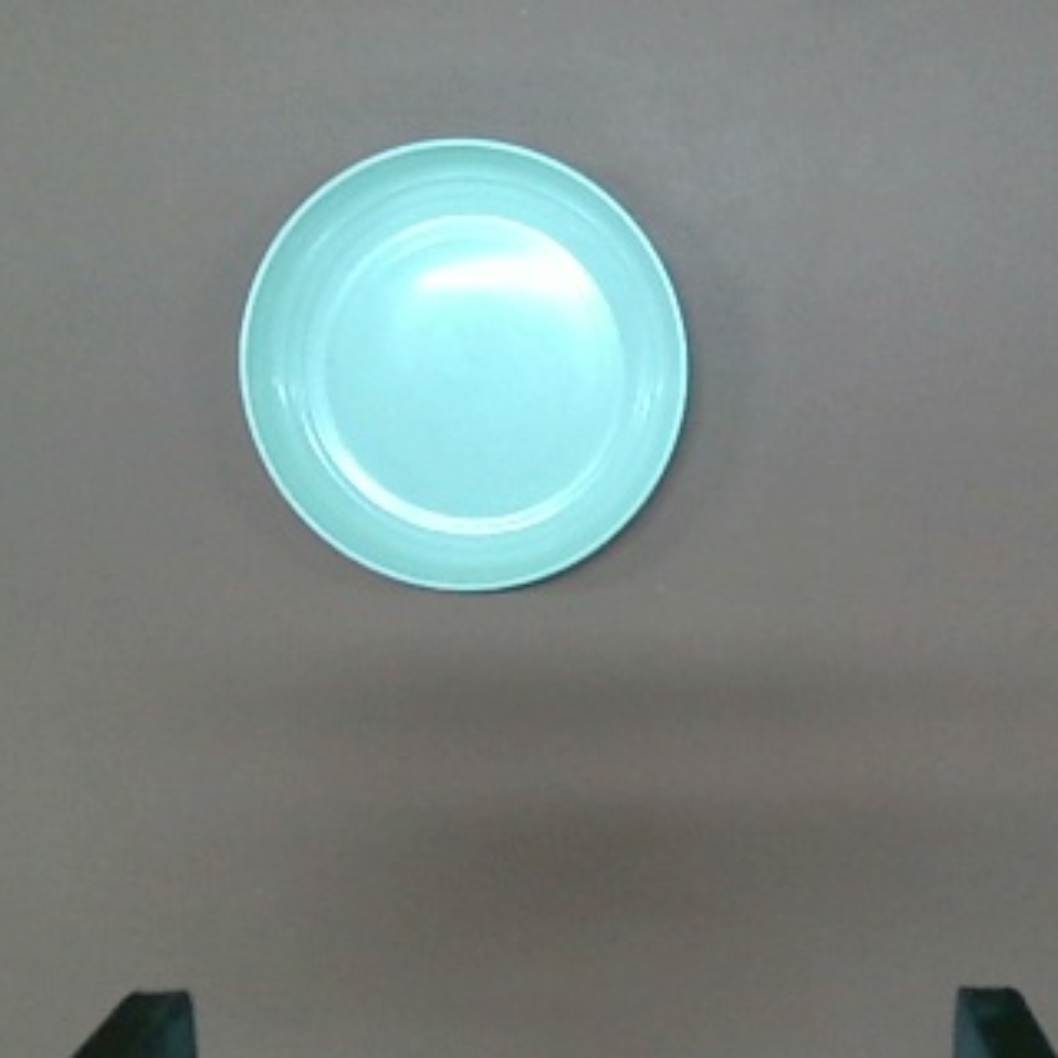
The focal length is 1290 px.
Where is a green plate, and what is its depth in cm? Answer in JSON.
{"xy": [462, 343], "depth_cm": 58.4}
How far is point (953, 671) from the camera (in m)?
0.604
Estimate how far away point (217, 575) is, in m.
0.601
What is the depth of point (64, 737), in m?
0.611
